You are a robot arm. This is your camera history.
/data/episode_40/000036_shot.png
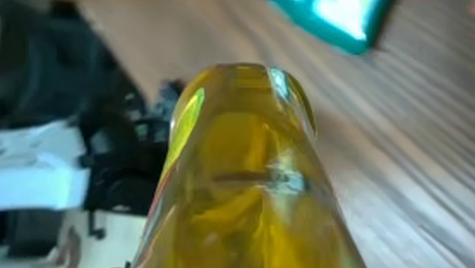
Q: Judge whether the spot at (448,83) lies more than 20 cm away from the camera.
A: yes
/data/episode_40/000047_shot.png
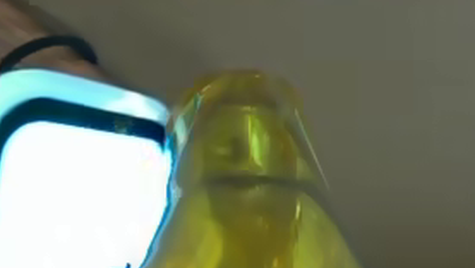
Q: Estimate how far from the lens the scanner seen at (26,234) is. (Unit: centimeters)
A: 15.8 cm
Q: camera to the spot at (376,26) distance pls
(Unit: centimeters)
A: 23.2 cm
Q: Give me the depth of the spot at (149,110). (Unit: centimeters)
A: 19.1 cm
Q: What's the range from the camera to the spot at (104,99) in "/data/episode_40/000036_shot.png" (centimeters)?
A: 202.1 cm
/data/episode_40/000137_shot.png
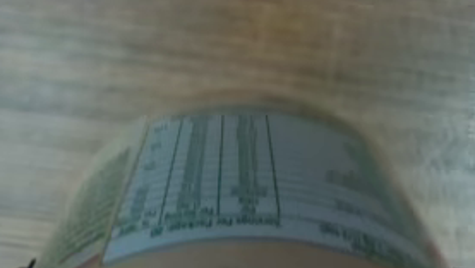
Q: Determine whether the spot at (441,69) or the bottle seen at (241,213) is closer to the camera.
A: the bottle seen at (241,213)
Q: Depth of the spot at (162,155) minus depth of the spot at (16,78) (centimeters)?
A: -6.4 cm
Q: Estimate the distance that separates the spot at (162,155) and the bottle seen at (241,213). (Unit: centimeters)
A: 2.1 cm
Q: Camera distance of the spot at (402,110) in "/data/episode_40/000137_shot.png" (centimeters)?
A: 14.8 cm
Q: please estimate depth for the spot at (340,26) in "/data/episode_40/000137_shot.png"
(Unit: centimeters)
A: 13.4 cm
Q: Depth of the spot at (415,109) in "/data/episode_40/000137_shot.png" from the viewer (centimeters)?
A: 14.7 cm
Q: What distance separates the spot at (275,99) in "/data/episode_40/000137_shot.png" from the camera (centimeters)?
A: 14.9 cm
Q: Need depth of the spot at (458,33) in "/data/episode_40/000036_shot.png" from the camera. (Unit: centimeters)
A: 37.4 cm
